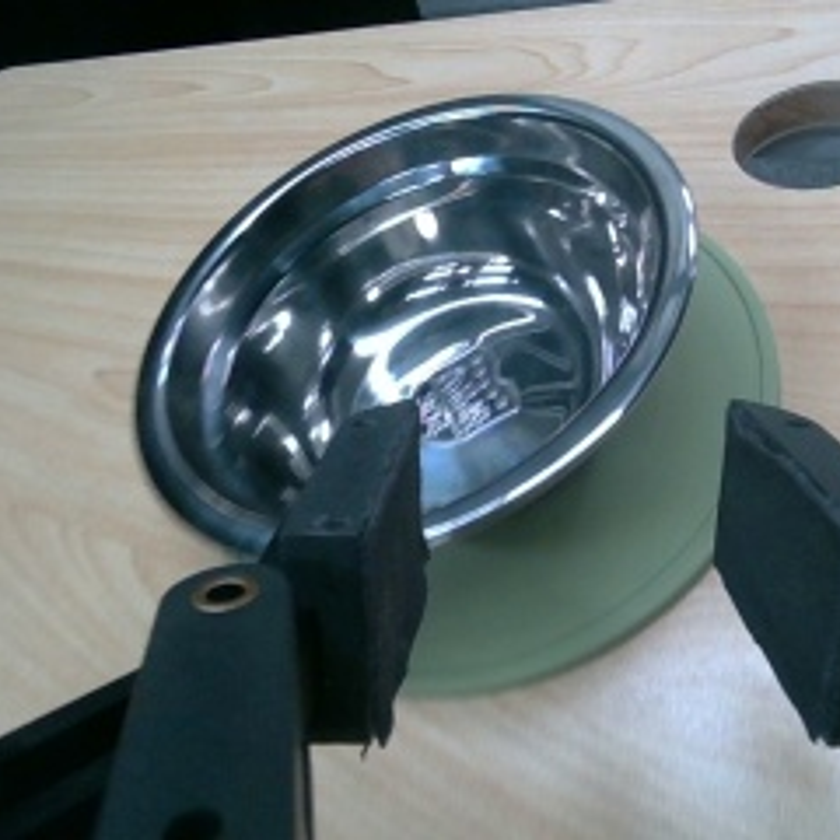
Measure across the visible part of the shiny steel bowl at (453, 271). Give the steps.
True size ≈ 13.3 cm
Opposite edges: (157, 485), (677, 174)
Size in pixels = sqrt((677 - 157)^2 + (485 - 174)^2) = 606 px
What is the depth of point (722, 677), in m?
0.15
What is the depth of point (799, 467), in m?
0.08
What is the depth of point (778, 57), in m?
0.26
